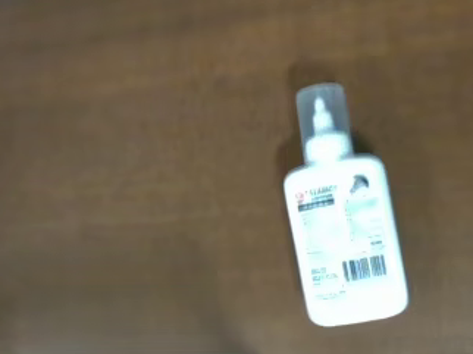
(1) how wide would u say the white bottle @ (338, 204) is
(in inches) Leave out the unit.
Solution: 2.4
(2) What's your best estimate of how long the white bottle @ (338, 204) is in inches? Leave out the unit.
Solution: 5.9
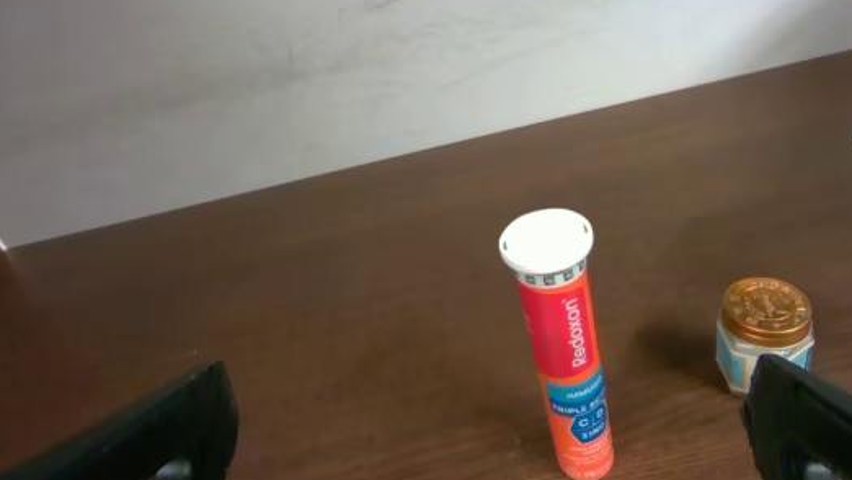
(3) how wide would u say the white cap @ (547, 239) is
(in inches) Leave out the unit.
Solution: 1.3
